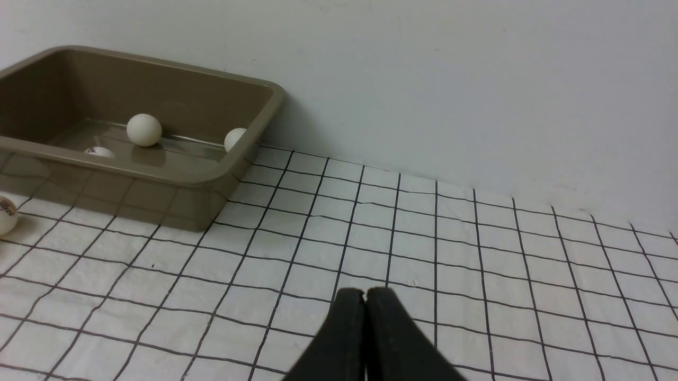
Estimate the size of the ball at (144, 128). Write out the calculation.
Real size ≈ 3.9 cm
Endpoints: (144, 114), (144, 146)
Apparent size = 146 - 114 = 32 px
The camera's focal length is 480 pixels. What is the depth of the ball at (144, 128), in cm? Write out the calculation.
Distance = focal length × real size / apparent size = 480 × 3.9 / 32 = 58.5 cm
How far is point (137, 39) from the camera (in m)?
0.600
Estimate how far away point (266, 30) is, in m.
0.557
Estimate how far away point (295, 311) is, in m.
0.427
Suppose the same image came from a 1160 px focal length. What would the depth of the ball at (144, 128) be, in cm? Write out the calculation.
Distance = focal length × real size / apparent size = 1160 × 3.9 / 32 = 141.4 cm
